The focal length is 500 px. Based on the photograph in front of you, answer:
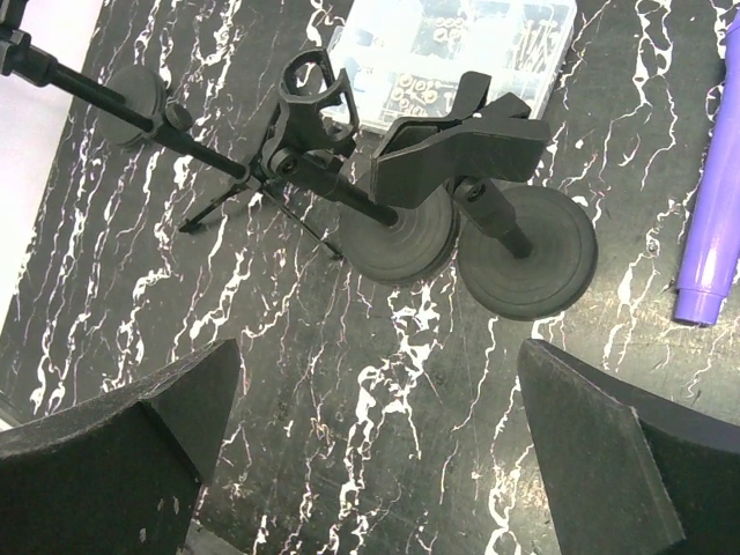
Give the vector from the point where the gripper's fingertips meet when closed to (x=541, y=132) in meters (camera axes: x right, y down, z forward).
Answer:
(0.069, -0.081, 0.057)

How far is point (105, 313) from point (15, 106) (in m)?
0.34

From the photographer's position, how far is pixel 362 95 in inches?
18.77

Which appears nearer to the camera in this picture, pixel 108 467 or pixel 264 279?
pixel 108 467

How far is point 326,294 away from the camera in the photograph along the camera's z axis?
1.600 ft

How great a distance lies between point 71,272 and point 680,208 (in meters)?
0.69

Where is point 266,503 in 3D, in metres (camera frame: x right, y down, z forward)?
(-0.100, 0.218, 0.483)

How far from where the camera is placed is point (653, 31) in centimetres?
39.0

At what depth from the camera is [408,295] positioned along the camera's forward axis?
0.45m

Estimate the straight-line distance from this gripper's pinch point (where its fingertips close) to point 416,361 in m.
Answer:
0.29

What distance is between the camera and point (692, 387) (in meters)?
0.34

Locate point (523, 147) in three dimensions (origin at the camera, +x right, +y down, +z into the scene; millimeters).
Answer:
(64, -54, 207)

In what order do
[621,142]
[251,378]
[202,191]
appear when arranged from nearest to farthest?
1. [621,142]
2. [251,378]
3. [202,191]

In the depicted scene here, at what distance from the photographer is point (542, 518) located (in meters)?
0.37

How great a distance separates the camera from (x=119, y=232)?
635mm

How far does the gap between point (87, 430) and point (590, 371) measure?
0.321 feet

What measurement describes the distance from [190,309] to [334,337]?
190mm

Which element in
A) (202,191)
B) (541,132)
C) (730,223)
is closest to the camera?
(541,132)

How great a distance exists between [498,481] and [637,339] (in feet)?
0.50

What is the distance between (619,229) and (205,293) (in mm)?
417

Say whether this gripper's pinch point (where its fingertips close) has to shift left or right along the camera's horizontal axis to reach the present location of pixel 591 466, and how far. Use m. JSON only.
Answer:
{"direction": "right", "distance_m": 0.041}

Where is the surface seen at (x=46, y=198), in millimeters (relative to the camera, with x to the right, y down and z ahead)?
(-458, -112, 718)

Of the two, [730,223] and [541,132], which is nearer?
[541,132]

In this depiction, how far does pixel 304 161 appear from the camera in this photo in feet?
1.00

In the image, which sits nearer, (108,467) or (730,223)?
(108,467)

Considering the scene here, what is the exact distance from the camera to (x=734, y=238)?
0.32 meters

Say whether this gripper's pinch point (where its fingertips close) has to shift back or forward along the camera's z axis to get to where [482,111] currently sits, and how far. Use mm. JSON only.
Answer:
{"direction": "forward", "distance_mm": 63}
